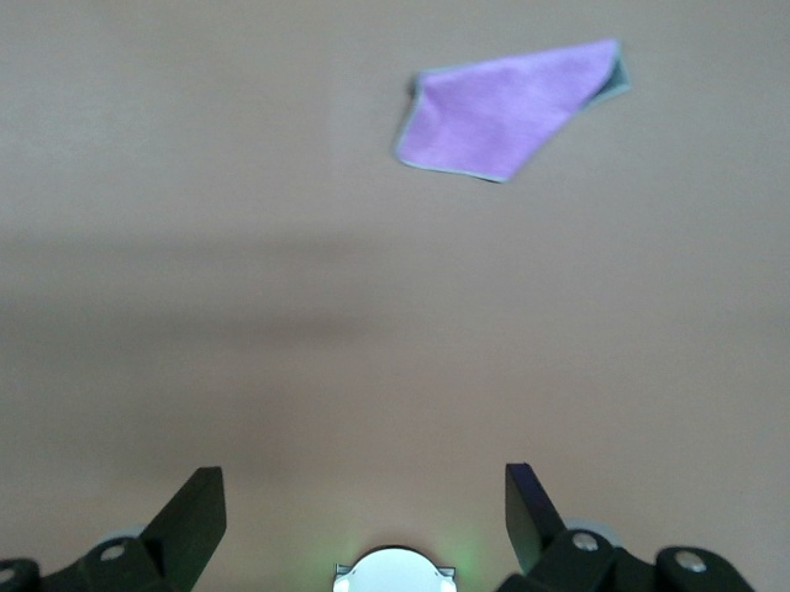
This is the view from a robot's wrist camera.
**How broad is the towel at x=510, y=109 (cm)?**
Roughly 12.6 cm

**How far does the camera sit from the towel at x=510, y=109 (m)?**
Roughly 0.559 m

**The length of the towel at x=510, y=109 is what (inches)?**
Roughly 9.2 in

